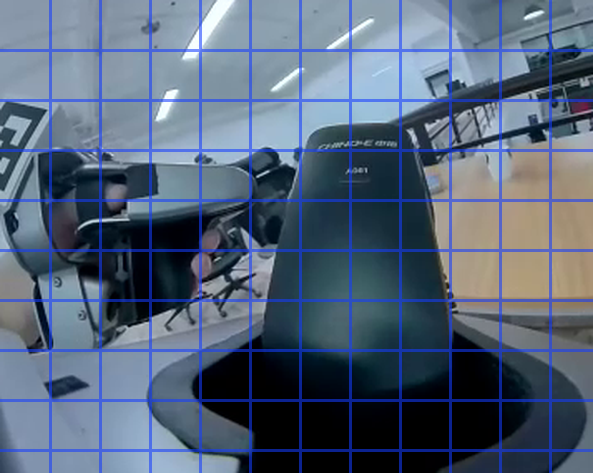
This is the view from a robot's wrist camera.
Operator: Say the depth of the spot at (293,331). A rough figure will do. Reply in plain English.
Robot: The spot at (293,331) appears at a camera distance of 3 inches.
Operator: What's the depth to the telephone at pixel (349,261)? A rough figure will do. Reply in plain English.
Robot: From the viewpoint of this photo, the telephone at pixel (349,261) is 4 inches away.
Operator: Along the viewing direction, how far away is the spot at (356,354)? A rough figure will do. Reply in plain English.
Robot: Relative to the camera, the spot at (356,354) sits at a depth of 3 inches.
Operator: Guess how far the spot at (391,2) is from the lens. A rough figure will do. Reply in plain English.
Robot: The distance from the camera to the spot at (391,2) comes out to 126 inches.
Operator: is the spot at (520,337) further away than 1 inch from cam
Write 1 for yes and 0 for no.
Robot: 1
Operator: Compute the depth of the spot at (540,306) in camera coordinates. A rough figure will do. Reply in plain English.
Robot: By my estimate, the spot at (540,306) is 9 inches from the camera.
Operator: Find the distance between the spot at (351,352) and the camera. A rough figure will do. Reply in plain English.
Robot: The depth at the spot at (351,352) is 3 inches.
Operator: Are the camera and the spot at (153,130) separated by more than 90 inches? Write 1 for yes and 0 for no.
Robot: 1
